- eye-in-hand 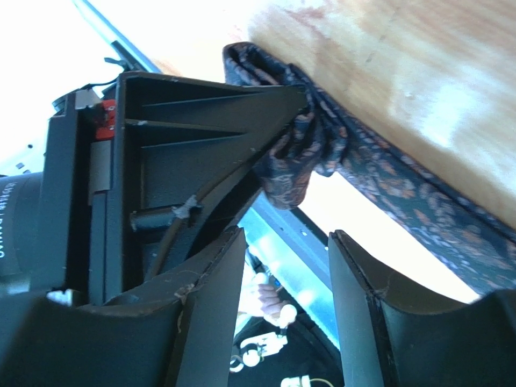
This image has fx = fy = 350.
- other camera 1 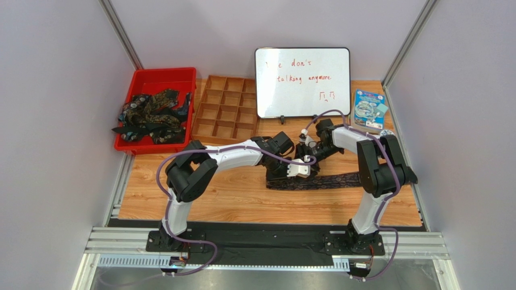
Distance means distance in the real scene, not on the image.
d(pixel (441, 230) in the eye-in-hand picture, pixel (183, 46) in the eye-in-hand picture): 24.8 centimeters.
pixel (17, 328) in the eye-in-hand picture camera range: 3.4 centimeters.
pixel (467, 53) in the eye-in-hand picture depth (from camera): 8.7 centimeters.
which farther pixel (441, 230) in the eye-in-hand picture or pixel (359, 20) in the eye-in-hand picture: Pixel (441, 230) in the eye-in-hand picture.
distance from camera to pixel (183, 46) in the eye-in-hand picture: 29.1 centimeters.
